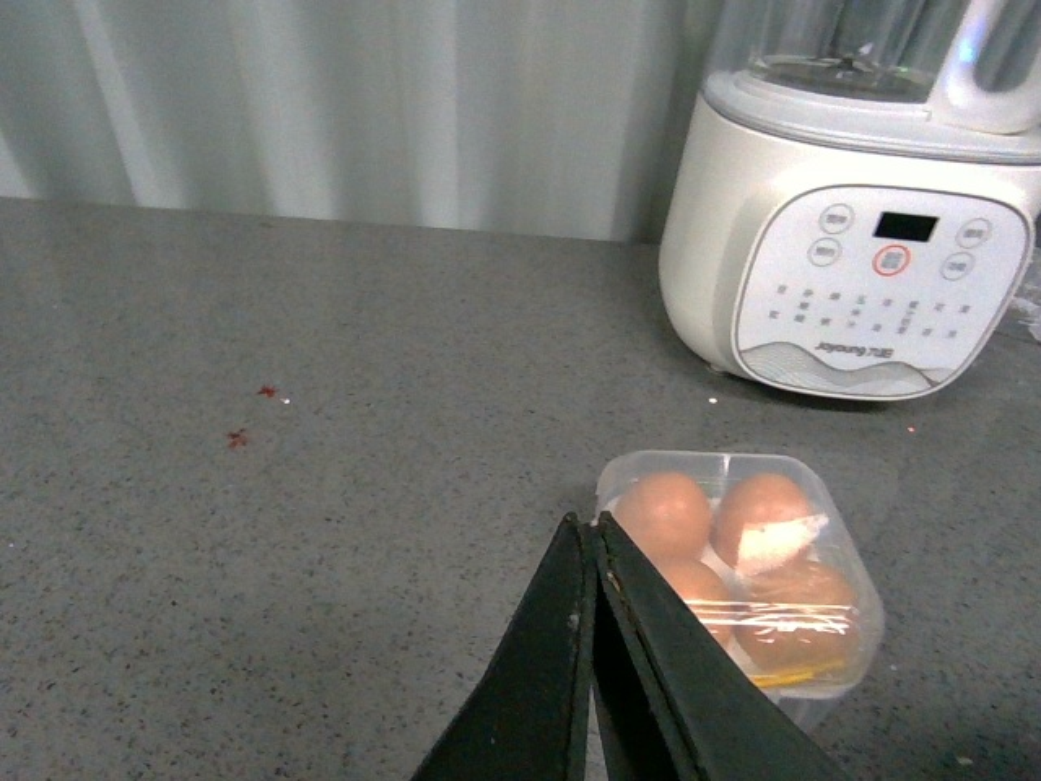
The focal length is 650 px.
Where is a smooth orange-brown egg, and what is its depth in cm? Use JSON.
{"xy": [801, 622], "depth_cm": 22.5}
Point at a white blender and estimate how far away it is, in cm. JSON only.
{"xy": [848, 244], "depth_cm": 35.4}
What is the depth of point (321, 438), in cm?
37.5
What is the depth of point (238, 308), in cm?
49.9
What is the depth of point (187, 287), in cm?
52.2
